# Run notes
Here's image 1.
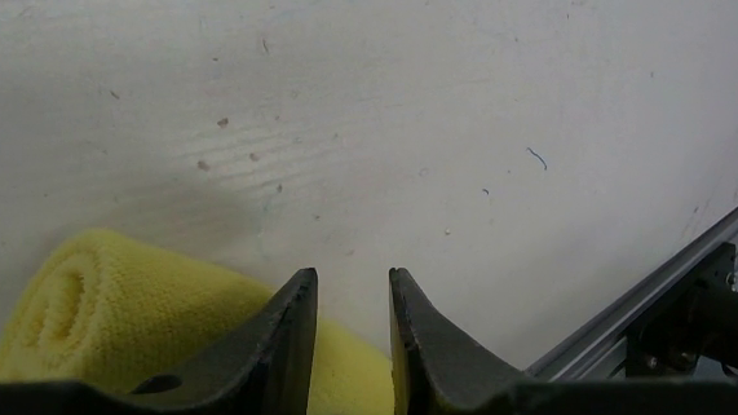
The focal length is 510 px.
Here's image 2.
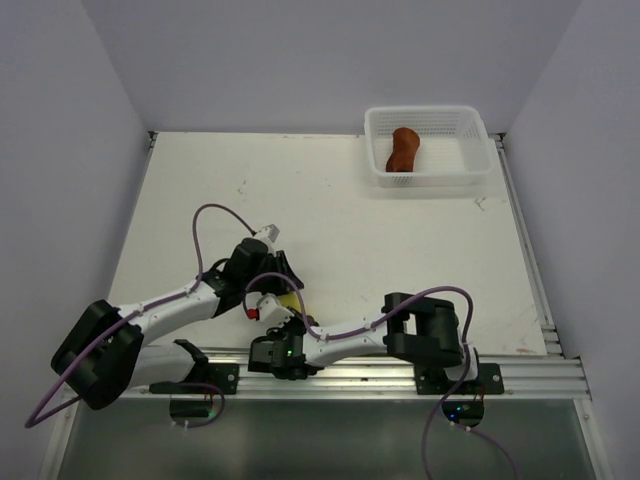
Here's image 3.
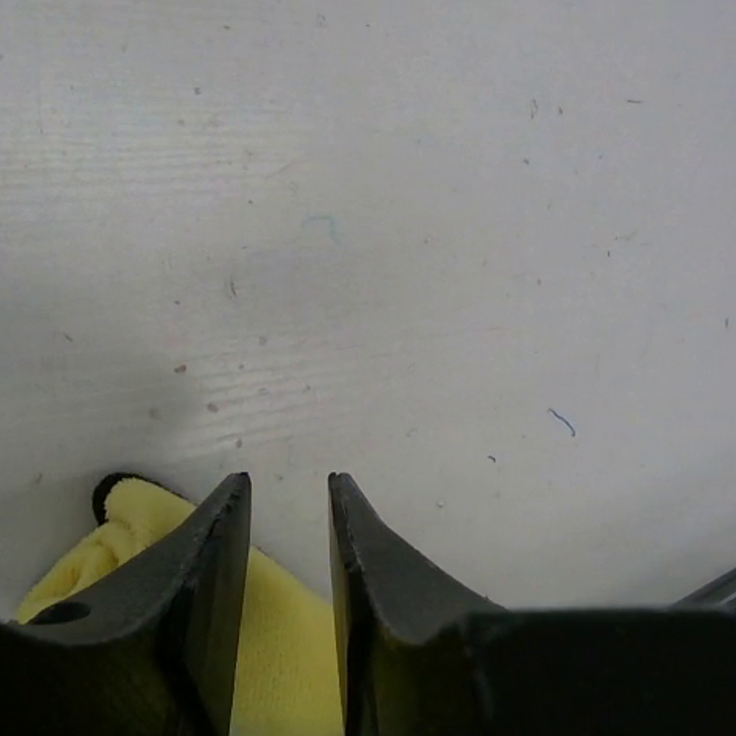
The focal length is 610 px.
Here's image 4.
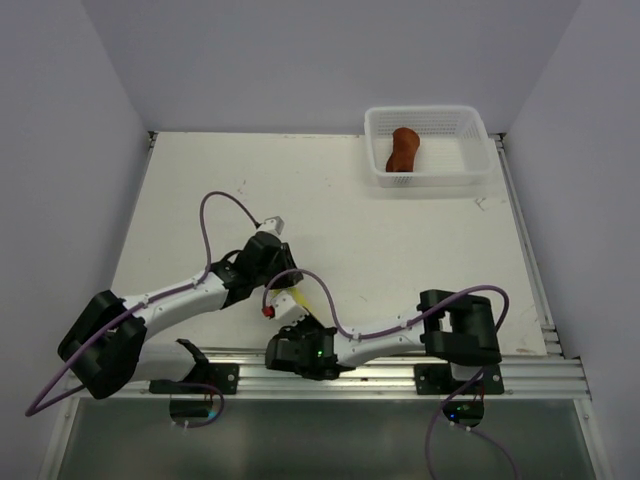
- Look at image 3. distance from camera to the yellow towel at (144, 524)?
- Around 16.8 centimetres
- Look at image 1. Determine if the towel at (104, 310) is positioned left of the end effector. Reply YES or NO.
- YES
